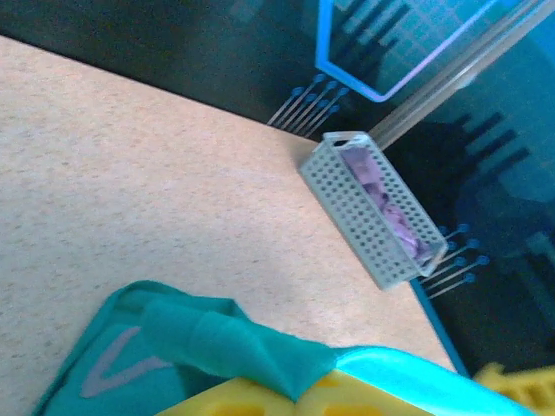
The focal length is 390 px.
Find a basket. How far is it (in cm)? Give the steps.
Location: (360, 220)
Edge pixels: (324, 138), (420, 275)
Apparent span = √((420 - 324)² + (275 - 138)²) = 167 px
Real span ≈ 27.7 cm
Depth = focal length × real span / apparent span = 390 × 27.7 / 167 = 64.7 cm
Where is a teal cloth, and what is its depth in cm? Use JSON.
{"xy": [128, 377], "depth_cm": 28.5}
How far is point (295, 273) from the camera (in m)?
0.54
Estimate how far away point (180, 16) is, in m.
0.48
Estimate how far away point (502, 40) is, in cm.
71.0
